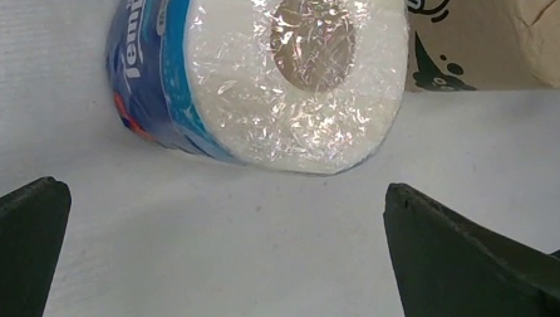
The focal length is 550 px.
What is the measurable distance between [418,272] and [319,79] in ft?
0.336

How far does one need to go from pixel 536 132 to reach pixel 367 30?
12.30 inches

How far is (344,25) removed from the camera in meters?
0.214

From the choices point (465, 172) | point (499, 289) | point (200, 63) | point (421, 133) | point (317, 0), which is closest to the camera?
point (499, 289)

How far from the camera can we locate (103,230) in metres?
0.280

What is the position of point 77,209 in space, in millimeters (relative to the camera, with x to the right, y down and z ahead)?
(-104, 26, 272)

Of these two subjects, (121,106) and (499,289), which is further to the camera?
(121,106)

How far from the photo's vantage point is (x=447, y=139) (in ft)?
1.359

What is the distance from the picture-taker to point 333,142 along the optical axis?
0.215 m

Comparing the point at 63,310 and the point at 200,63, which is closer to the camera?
the point at 200,63

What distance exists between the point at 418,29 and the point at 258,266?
0.169m

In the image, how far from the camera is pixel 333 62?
21.2 cm

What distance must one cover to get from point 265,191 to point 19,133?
0.473 ft

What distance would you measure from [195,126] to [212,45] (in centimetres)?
2.9

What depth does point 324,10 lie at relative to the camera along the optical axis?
0.208 metres

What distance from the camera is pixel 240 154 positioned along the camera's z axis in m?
0.196

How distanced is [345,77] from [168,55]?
7.0 centimetres

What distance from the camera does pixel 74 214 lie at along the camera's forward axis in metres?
0.272

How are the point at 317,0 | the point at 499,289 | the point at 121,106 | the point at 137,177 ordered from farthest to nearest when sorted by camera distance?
the point at 137,177
the point at 121,106
the point at 317,0
the point at 499,289

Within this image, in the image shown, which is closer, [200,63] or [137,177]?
[200,63]

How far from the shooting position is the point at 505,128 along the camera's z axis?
450 mm

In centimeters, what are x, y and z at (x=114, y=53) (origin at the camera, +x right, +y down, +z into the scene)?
(-7.9, -5.0, 25.1)

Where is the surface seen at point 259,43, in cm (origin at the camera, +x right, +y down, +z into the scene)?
(-0.8, -4.1, 19.4)
